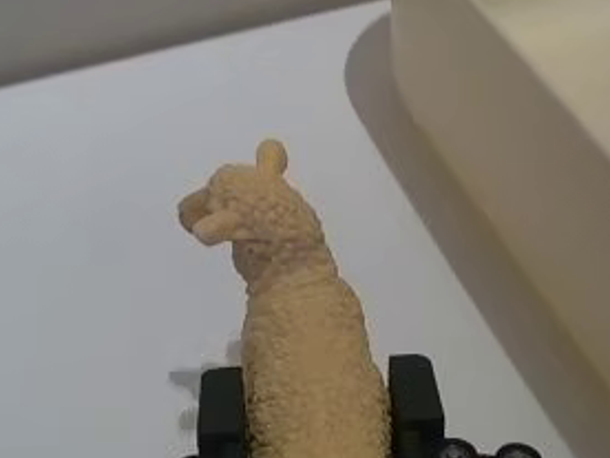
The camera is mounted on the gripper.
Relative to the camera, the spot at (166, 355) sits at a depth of 244 millimeters.
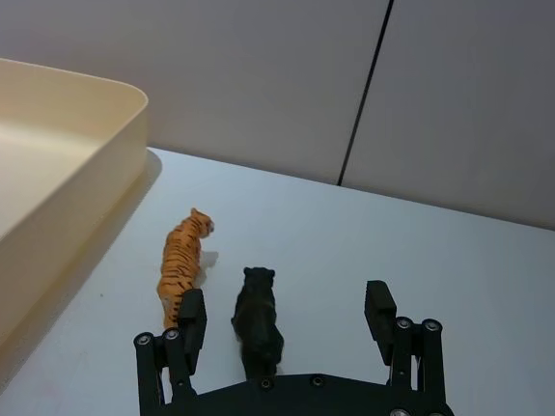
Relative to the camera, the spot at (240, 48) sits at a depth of 381 millimeters.
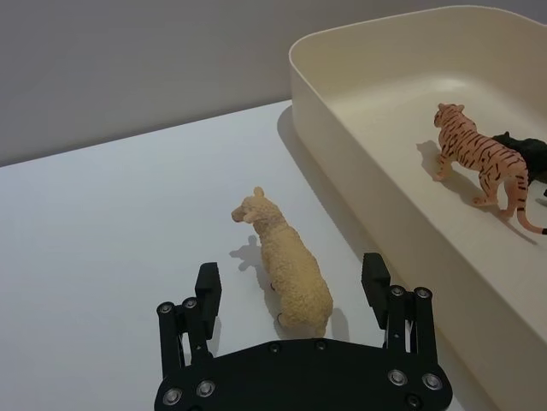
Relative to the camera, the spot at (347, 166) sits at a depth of 239 millimeters.
